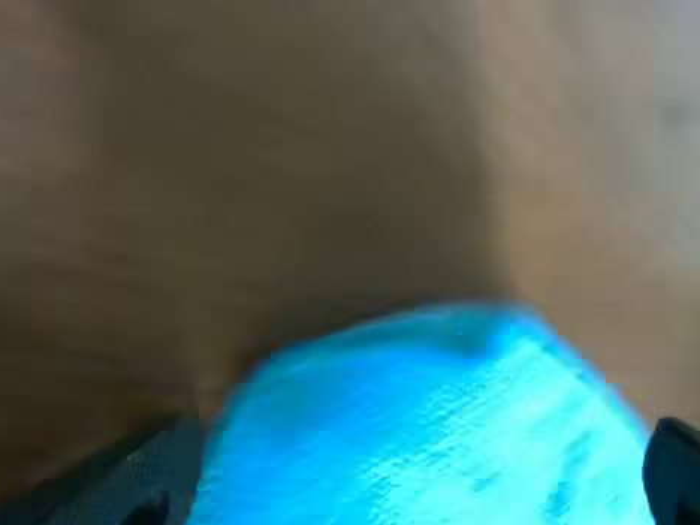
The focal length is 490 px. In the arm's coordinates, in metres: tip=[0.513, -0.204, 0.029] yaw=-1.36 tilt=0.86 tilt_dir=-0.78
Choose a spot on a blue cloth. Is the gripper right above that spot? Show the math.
Blue cloth: at (433, 425)
Where the gripper would land: (323, 405)
Error right in the picture ≈ 0.035 m
Error up in the picture ≈ -0.012 m
Picture right, in the arm's axes = (cos(yaw), sin(yaw)) = (cos(-1.36), sin(-1.36)) = (0.209, -0.978)
Picture up, in the arm's axes = (-sin(yaw), cos(yaw)) = (0.978, 0.209)
Move = error right × picture right + error up × picture up = 0.035 × (0.209, -0.978) + (-0.012) × (0.978, 0.209) = (-0.004, -0.037) m
New position = tip + move = (0.513, -0.204) + (-0.004, -0.037) = (0.509, -0.241) m
Distance to move = √((-0.004)² + (-0.037)²) = 0.037 m
Lined up (within 0.02 m)? 0.037 ≥ 0.02, so no
